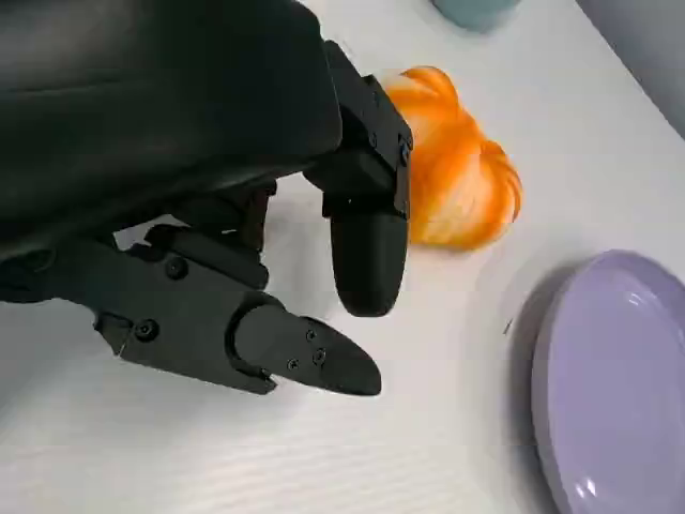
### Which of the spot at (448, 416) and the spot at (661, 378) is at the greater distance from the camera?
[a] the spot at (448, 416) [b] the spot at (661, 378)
b

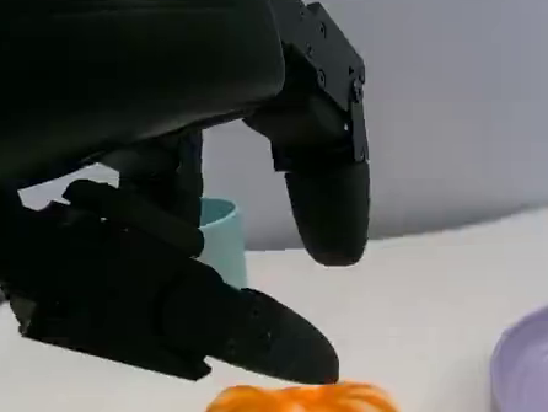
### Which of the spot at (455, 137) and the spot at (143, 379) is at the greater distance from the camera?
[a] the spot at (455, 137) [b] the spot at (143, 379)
a

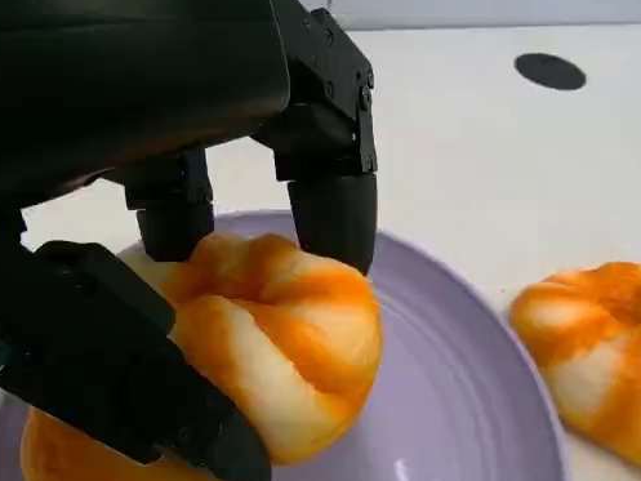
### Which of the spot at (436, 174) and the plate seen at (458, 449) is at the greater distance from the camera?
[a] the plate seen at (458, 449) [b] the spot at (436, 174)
b

